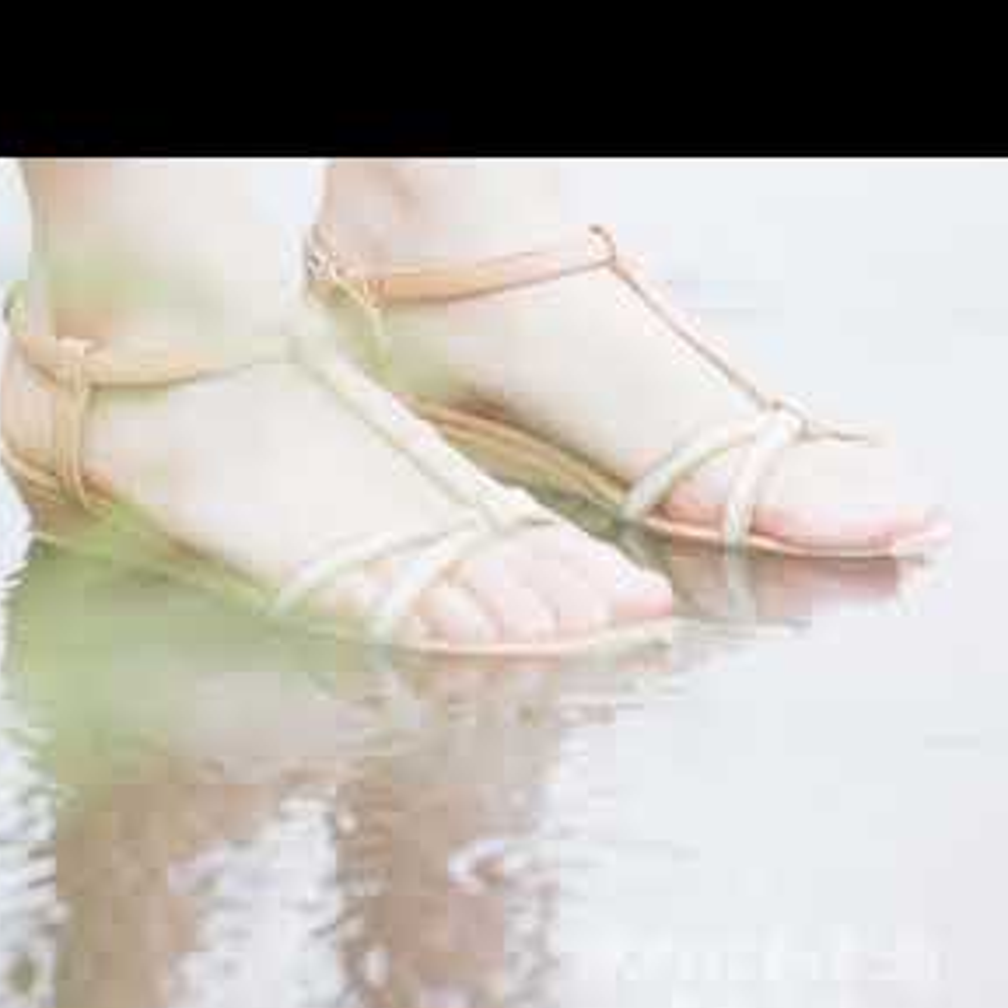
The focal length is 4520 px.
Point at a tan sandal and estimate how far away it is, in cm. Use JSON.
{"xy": [295, 600], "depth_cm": 146.5}
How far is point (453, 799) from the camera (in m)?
1.309
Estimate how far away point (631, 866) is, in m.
1.263
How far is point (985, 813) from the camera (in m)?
1.306
